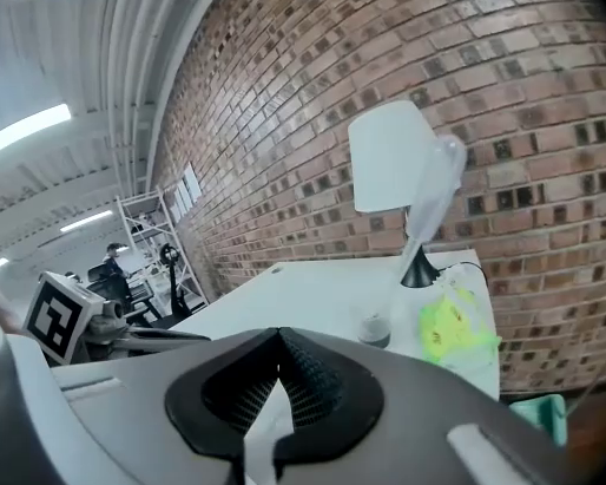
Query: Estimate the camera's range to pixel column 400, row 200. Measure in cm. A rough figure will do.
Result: 26 centimeters from the camera.
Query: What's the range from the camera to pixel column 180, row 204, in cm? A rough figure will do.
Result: Estimated at 163 centimeters.
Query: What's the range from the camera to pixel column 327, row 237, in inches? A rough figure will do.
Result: About 27 inches from the camera.
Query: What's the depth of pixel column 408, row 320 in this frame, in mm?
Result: Estimated at 284 millimeters.
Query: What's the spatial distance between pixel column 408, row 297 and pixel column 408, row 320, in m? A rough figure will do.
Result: About 0.07 meters apart.
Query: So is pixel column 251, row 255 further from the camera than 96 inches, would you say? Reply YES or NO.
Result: NO
